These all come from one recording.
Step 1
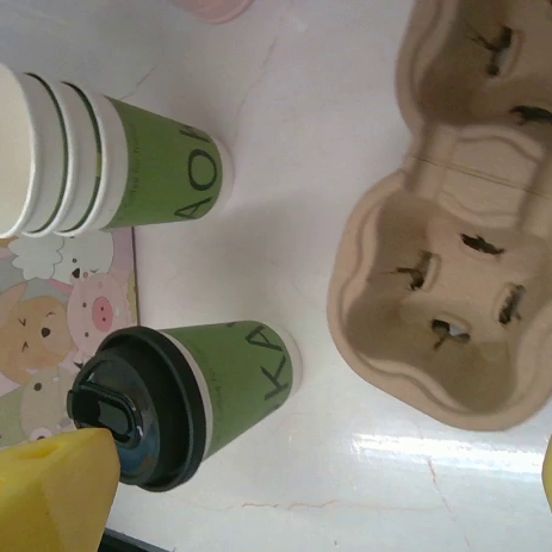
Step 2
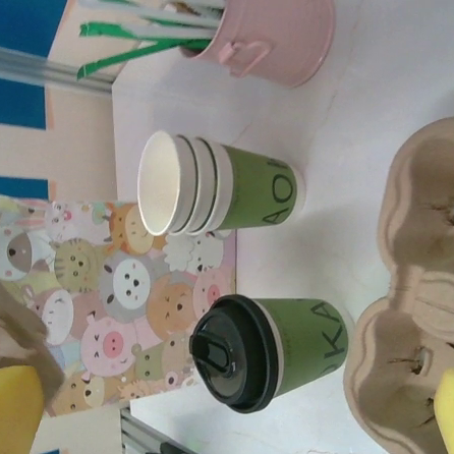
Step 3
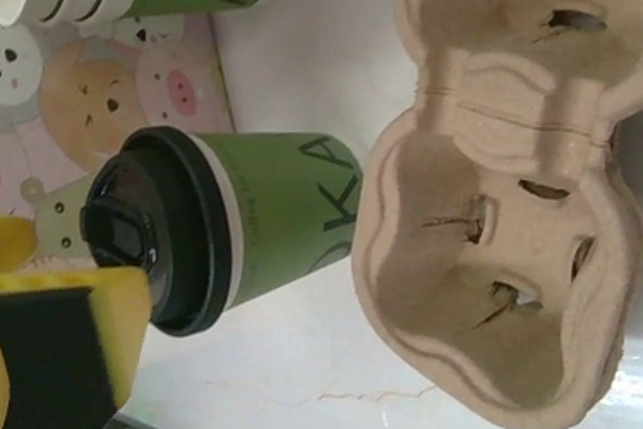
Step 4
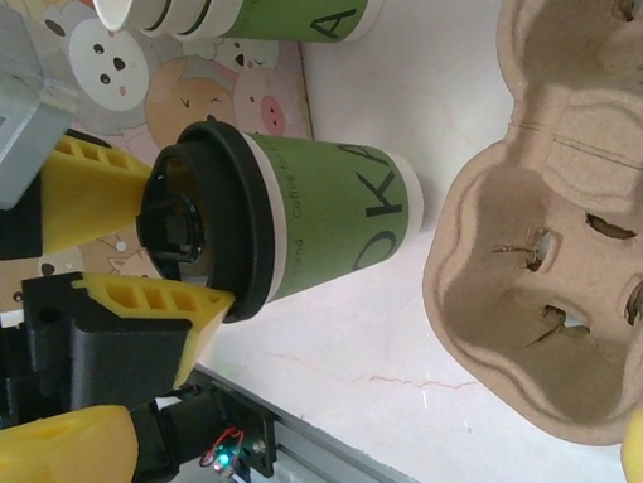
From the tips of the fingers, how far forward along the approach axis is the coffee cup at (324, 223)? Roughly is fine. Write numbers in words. one hundred thirty-one millimetres
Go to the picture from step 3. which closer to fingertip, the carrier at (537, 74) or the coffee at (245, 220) the carrier
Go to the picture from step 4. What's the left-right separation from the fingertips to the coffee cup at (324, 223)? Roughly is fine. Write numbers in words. twenty-three millimetres to the left
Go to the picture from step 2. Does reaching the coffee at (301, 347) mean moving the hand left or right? right
